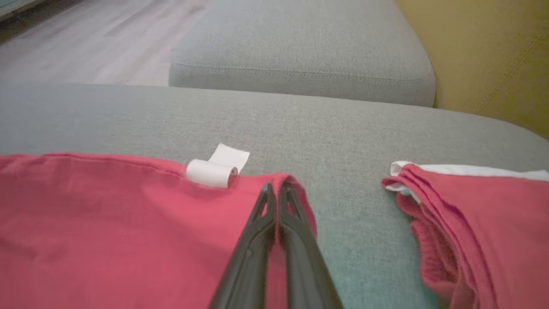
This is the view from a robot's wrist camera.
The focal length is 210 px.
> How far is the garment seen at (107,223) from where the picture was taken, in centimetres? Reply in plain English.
The garment seen at (107,223) is at a depth of 14.9 centimetres.
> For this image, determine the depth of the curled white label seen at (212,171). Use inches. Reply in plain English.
The curled white label seen at (212,171) lies at roughly 4.8 inches from the camera.
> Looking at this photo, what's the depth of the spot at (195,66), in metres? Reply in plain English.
The camera sees the spot at (195,66) at a depth of 0.400 metres.
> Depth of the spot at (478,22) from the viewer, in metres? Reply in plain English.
Relative to the camera, the spot at (478,22) sits at a depth of 0.325 metres.
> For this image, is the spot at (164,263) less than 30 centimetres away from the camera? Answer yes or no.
yes
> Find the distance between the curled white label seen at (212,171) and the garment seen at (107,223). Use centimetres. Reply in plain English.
The estimated distance from the garment seen at (107,223) to the curled white label seen at (212,171) is 9.6 centimetres.
